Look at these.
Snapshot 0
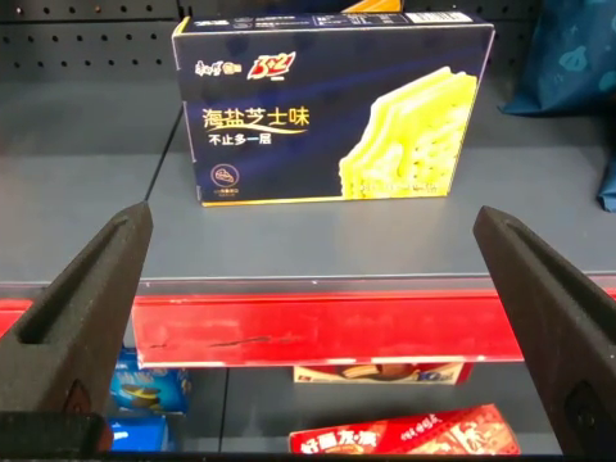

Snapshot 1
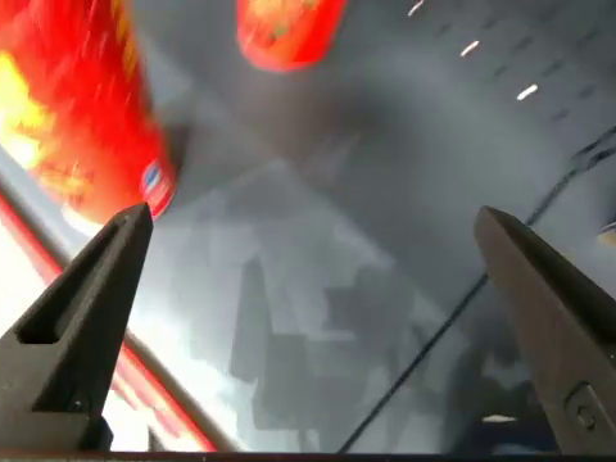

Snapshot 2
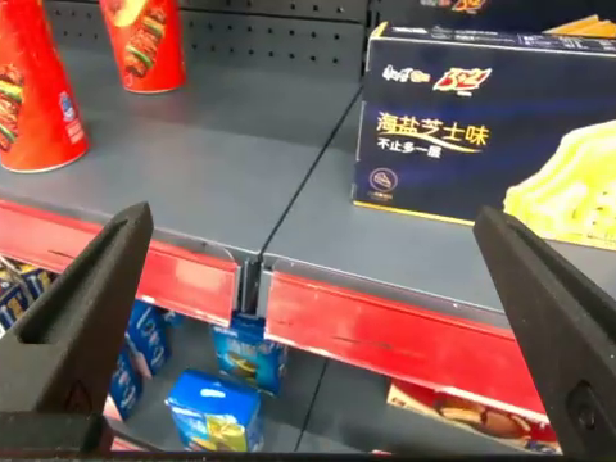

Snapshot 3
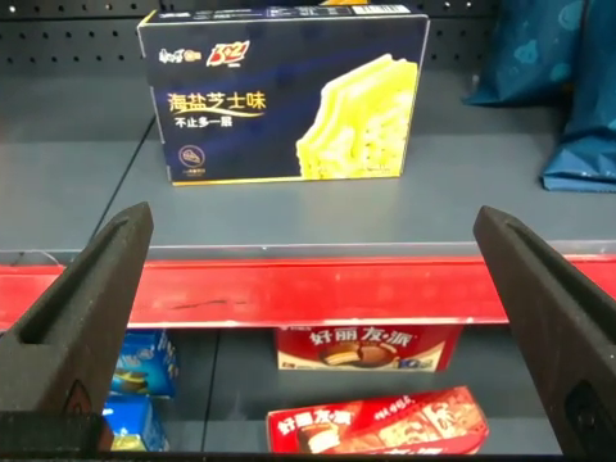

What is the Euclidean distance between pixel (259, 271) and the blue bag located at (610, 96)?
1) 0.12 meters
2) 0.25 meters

2

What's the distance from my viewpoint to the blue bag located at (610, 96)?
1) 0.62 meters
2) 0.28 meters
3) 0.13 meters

2

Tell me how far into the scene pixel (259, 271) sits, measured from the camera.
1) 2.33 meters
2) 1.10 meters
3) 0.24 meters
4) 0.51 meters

3

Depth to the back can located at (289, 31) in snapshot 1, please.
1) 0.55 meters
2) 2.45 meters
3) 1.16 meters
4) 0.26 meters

4

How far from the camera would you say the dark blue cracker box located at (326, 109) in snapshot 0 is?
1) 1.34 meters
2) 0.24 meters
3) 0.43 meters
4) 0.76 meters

2

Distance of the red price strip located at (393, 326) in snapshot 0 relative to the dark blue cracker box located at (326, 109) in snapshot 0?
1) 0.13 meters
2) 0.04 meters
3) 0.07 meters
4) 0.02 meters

1

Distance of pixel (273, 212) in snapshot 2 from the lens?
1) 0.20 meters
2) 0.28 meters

2

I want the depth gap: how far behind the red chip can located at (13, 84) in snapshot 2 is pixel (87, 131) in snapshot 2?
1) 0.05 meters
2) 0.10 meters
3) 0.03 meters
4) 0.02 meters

2

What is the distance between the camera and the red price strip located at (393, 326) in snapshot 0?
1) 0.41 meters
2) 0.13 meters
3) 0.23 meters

3

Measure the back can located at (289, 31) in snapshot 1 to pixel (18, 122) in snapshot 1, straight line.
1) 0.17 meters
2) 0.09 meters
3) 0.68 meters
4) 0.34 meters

1

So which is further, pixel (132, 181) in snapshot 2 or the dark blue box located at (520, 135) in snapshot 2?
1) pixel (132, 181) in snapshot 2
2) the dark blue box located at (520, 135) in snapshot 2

1

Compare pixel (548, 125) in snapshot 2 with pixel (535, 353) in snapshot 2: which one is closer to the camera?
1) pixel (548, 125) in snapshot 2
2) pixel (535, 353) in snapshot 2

2

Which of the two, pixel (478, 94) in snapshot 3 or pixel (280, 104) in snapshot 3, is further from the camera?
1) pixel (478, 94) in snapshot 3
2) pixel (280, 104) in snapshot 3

1

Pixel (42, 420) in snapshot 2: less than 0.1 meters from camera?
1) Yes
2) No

1

